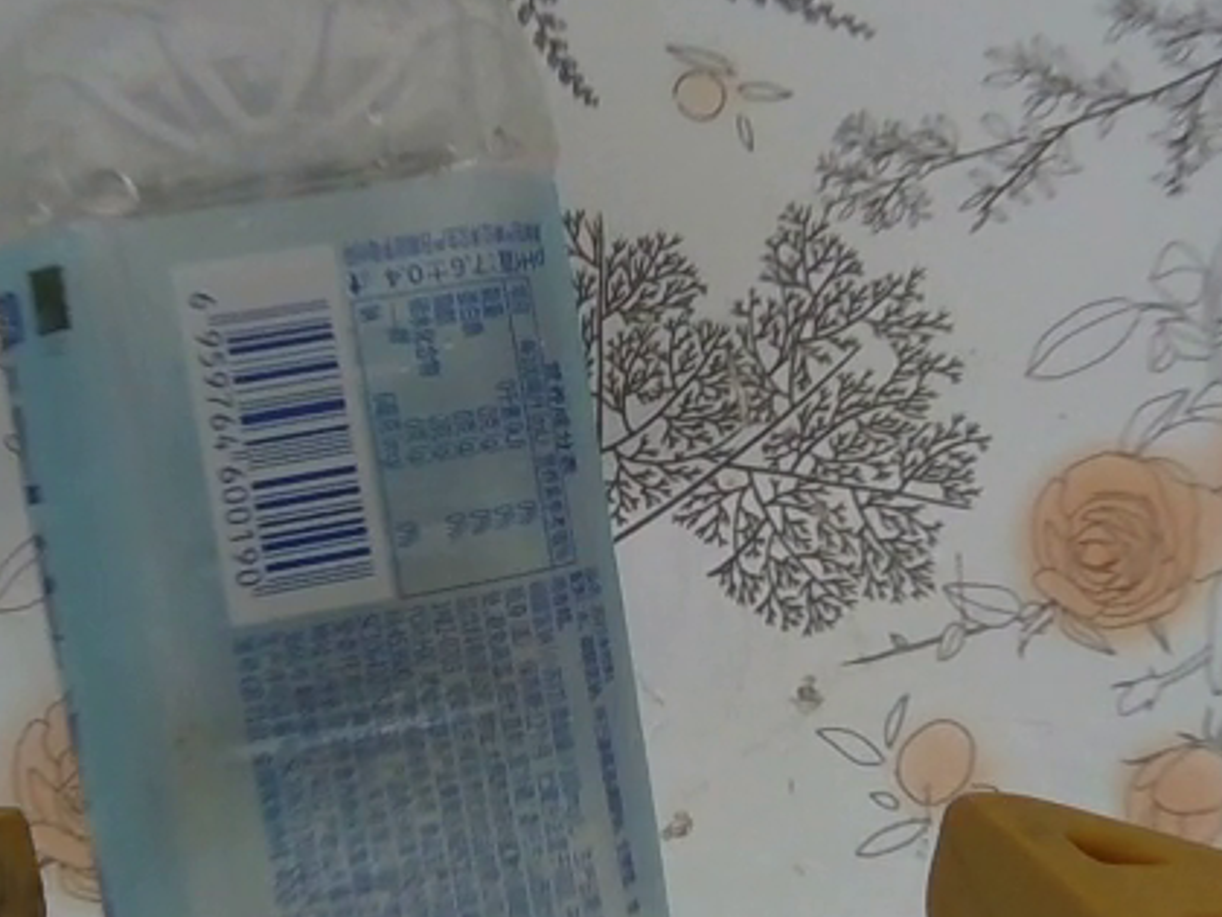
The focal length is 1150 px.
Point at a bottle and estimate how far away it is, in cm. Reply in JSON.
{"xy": [272, 219], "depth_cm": 10.4}
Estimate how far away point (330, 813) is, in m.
0.10
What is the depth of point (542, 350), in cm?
10.9
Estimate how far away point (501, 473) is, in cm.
10.6
